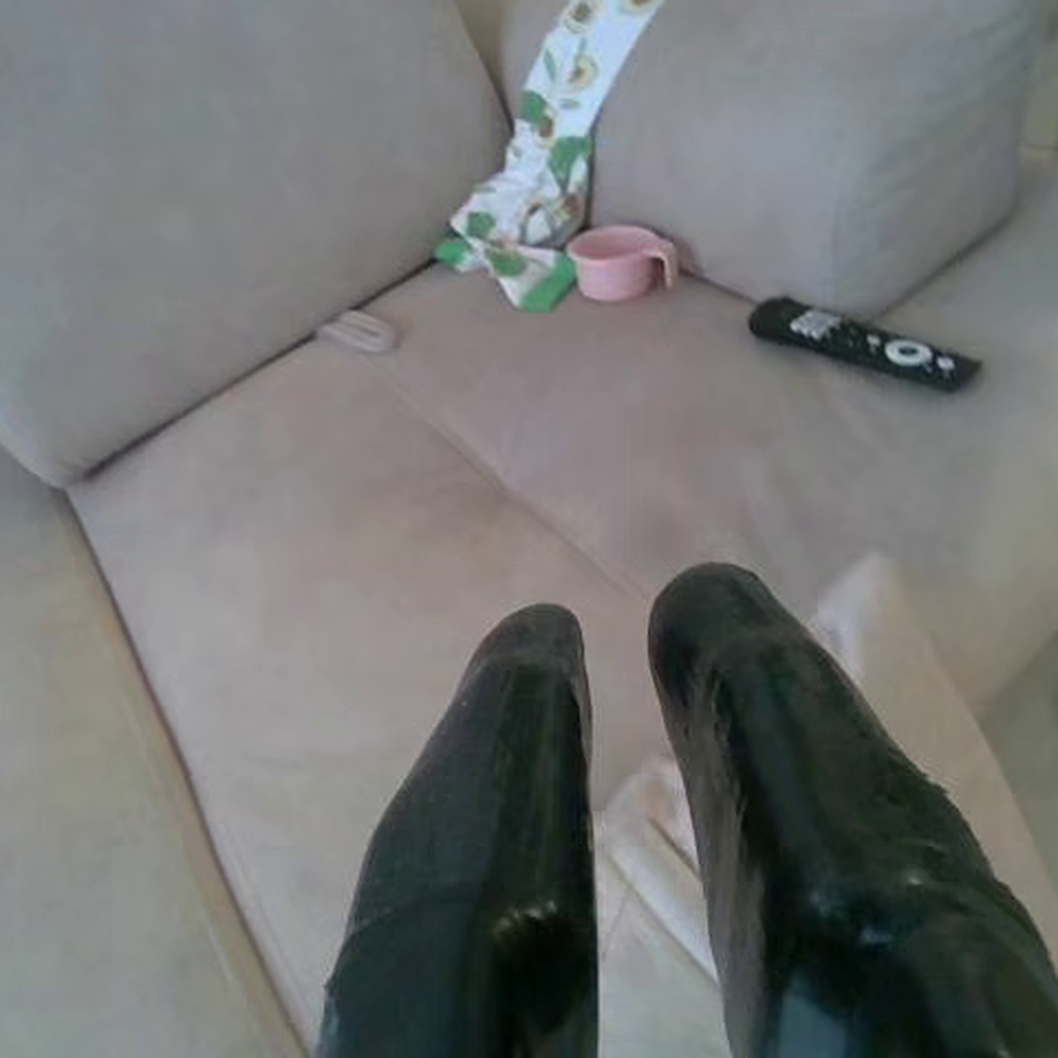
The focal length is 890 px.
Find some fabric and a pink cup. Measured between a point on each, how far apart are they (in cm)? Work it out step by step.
Fabric: pixel (34, 904), depth ≈ 53.7 cm
Pink cup: pixel (616, 258), depth ≈ 74.6 cm
Gap across the image ≈ 58.8 cm
Depth gap = 74.6 - 53.7 = 20.9 cm
Total distance = sqrt(gap across the image^2 + depth gap^2) = sqrt(58.8^2 + 20.9^2) = 62.4 cm
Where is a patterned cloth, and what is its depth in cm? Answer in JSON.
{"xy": [523, 214], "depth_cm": 85.7}
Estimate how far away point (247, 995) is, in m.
0.477
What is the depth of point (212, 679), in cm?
63.2
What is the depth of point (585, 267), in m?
0.765
